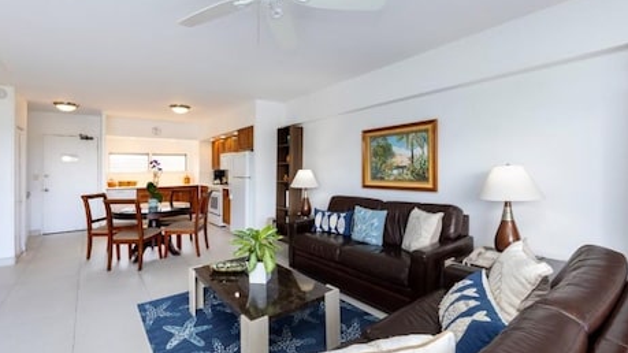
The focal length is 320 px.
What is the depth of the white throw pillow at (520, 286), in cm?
140.1
